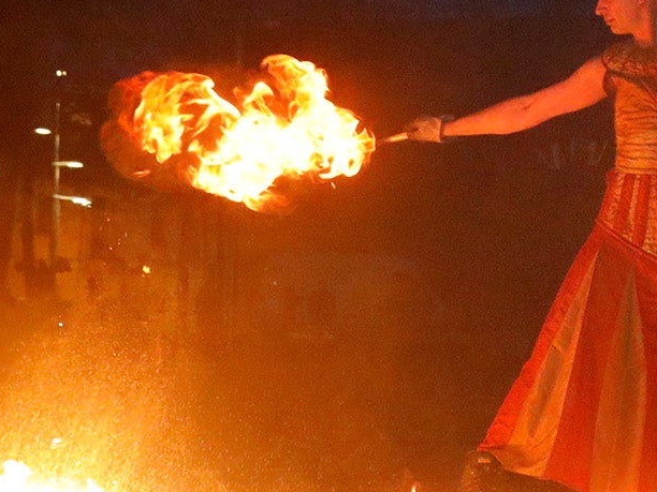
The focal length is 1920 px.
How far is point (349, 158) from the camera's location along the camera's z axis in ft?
24.8

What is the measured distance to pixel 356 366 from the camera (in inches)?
612

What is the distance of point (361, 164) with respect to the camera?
756 cm

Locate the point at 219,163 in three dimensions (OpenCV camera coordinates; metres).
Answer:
(-0.43, -0.32, 7.58)

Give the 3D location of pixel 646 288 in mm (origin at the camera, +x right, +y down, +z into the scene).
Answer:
(1171, 159, 7025)

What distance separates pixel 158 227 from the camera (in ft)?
54.2

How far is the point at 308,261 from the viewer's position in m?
39.4

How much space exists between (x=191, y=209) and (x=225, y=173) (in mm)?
13442

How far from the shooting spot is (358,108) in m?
37.3

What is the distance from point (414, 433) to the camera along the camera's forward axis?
12.8m

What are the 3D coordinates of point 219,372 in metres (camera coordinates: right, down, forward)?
(-0.72, 0.85, 12.97)

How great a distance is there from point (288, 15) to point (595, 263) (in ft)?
43.4

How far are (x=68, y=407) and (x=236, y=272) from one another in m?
19.2

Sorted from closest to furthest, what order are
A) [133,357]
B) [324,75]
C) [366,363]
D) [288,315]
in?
[324,75], [133,357], [366,363], [288,315]

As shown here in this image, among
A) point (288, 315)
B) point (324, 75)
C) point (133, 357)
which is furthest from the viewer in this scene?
point (288, 315)

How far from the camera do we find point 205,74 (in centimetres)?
791

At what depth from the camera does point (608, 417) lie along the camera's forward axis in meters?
6.98

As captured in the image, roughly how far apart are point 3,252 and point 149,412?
724 centimetres

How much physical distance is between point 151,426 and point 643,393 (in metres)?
4.30

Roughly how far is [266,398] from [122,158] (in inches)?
180

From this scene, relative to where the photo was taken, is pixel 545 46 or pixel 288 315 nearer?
pixel 288 315

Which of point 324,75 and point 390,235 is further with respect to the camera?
point 390,235
